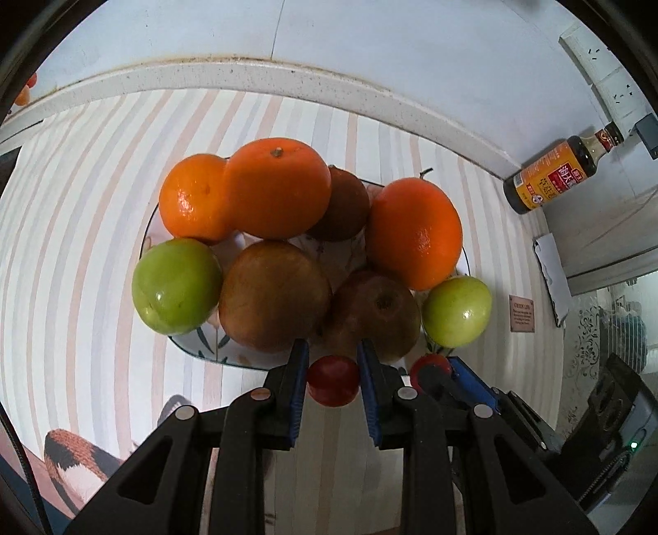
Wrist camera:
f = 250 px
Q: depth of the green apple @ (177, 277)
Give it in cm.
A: That's 11.0 centimetres.
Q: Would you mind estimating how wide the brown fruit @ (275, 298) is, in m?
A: 0.056 metres or so.
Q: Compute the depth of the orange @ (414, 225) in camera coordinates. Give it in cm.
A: Maybe 15.2 centimetres.
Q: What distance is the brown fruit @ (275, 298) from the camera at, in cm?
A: Maybe 11.9 centimetres.
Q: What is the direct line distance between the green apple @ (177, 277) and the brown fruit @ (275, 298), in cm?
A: That's roughly 5.3 centimetres.
